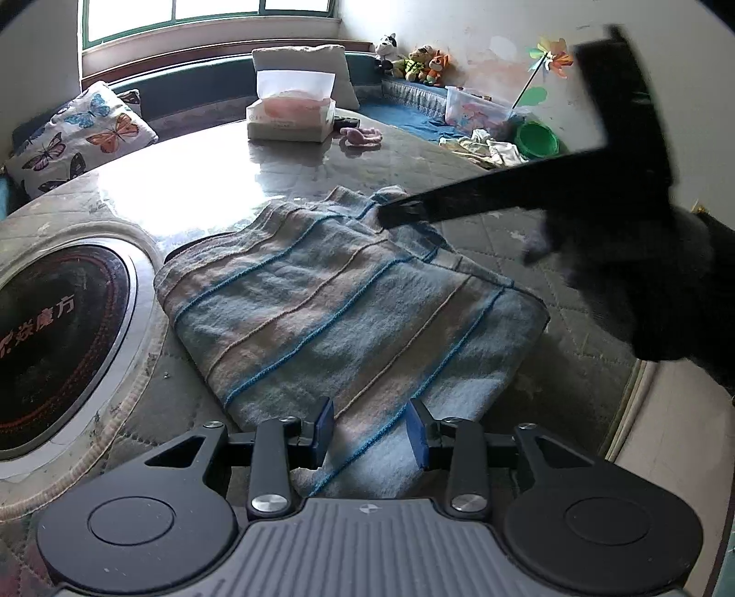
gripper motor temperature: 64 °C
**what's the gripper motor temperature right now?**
the gripper motor is at 64 °C.

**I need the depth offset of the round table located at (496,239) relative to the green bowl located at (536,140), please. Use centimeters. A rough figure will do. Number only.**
-115

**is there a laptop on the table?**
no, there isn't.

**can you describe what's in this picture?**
a gripper is in front of a striped cloth on a quilted table, with a dark gripper-like tool reaching in from the right and cushions, a tissue pack and stuffed toys in the background.

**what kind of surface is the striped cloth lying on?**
it's lying on a table with a grey quilted cover.

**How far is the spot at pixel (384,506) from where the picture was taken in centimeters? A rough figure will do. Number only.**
6

